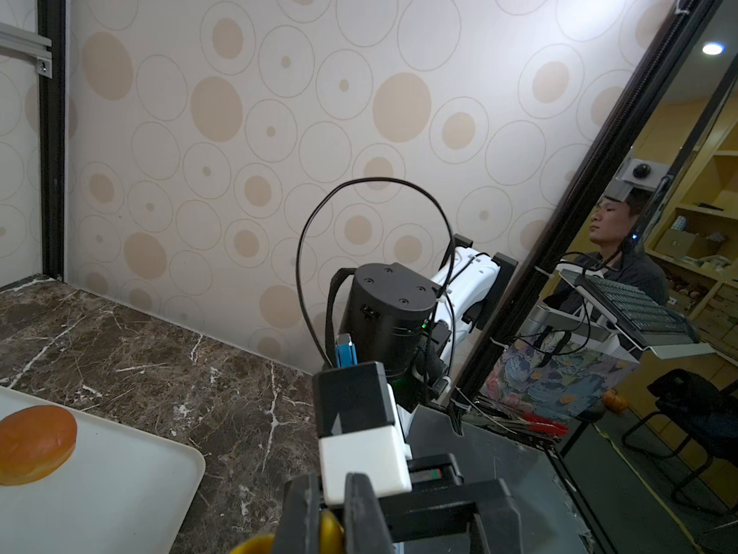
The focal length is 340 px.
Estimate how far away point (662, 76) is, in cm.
53.1
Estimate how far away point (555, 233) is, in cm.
63.9
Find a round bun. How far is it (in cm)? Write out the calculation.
Pixel: (31, 442)
Opposite edges: (14, 412), (46, 475)
Size in pixels = √((46 - 14)² + (475 - 412)²) = 71 px
Real size ≈ 8.7 cm
Depth = focal length × real size / size in pixels = 340 × 8.7 / 71 = 41.7 cm
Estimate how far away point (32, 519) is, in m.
0.381
